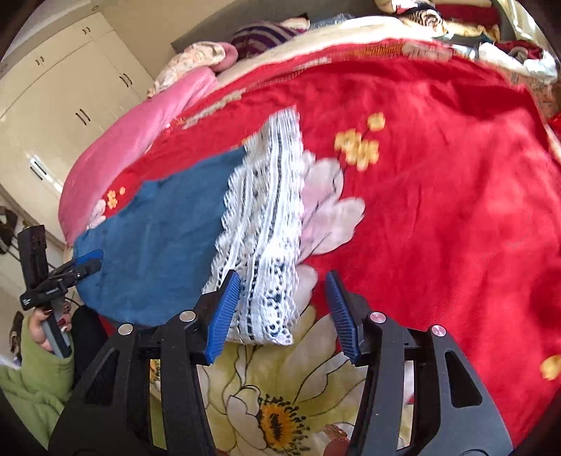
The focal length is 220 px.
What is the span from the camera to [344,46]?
0.385m

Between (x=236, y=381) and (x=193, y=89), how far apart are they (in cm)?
108.2

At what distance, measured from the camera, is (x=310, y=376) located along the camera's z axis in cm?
9.2

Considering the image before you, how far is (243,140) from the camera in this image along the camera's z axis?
27.9cm

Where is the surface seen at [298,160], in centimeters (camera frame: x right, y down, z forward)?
(1.4, -4.9, 16.3)

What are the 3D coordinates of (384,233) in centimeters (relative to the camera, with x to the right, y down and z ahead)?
(6.1, 0.5, 11.6)

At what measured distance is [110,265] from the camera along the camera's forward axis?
252 mm

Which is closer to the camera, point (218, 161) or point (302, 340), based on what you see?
point (302, 340)

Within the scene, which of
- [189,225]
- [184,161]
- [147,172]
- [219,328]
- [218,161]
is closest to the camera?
[219,328]

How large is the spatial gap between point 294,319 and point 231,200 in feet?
0.343

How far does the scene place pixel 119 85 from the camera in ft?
5.569

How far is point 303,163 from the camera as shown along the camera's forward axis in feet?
0.591

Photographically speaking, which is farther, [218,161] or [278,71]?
[278,71]

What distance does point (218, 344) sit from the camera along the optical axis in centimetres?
7.4

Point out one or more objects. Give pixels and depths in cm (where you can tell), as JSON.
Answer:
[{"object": "green sleeve", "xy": [39, 368]}, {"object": "lace hem", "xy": [263, 228]}, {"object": "cream wardrobe", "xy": [63, 88]}, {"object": "pants", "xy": [158, 253], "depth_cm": 20.2}]

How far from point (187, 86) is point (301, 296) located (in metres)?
1.059

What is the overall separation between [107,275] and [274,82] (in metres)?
0.466

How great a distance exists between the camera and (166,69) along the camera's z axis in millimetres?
943
